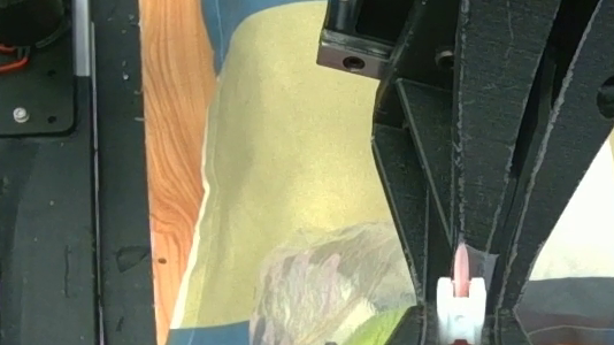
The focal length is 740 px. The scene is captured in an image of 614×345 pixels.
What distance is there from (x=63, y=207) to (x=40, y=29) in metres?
0.14

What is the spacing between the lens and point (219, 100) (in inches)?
21.47

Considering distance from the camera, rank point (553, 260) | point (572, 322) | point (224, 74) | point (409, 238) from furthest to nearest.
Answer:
point (224, 74)
point (572, 322)
point (553, 260)
point (409, 238)

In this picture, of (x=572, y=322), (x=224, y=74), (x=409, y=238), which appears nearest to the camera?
(x=409, y=238)

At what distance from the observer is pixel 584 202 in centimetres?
44.8

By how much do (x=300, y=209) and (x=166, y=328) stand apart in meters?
0.15

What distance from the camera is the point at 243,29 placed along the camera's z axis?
515mm

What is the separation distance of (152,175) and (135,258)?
0.07 m

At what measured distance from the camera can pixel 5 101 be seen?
1.998ft

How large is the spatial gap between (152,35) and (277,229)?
0.26 meters

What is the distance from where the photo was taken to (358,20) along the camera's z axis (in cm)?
19.8

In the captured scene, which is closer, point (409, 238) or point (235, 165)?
point (409, 238)

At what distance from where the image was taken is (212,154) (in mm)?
554

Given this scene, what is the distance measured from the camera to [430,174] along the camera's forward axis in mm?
174

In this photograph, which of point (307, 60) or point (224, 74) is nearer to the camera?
point (307, 60)

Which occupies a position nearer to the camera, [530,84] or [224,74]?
[530,84]

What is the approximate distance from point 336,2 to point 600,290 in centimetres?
33.0

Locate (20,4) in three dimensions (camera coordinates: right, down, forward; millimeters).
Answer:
(-194, -115, 577)

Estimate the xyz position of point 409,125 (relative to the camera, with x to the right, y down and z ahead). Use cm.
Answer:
(2.6, -1.1, 18.2)

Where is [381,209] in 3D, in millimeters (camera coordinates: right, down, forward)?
(46, 23, 451)

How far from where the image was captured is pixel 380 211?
451mm

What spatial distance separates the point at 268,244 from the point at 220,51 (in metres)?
0.17

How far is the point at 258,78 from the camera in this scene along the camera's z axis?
1.632ft
